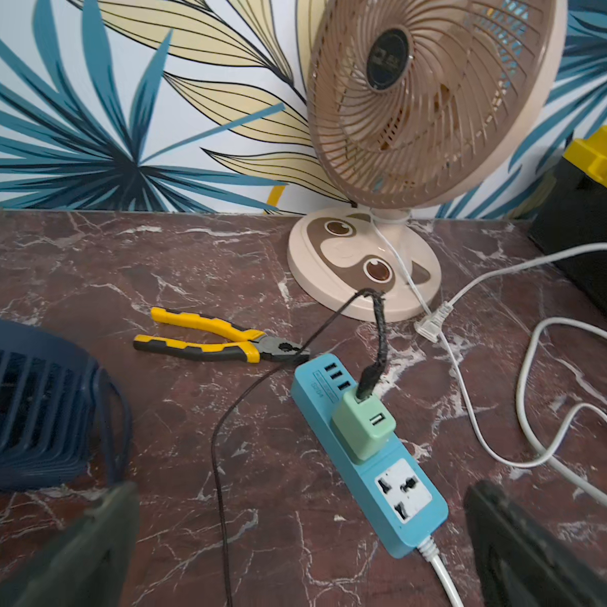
Q1. From the gripper's fingertips, what is the position of the green adapter, in cm? Axes: x forward, y left, z up.
A1. 15.0, -4.6, -3.1

Q2. From the gripper's fingertips, what is the position of the light blue power strip, in cm? Axes: x forward, y left, z up.
A2. 15.9, -7.8, -9.8

Q3. Taking the camera as the origin, where is the beige desk fan? Express it as x, y, z in cm along x forward, y left, z up.
A3. 29.8, -11.5, 18.5

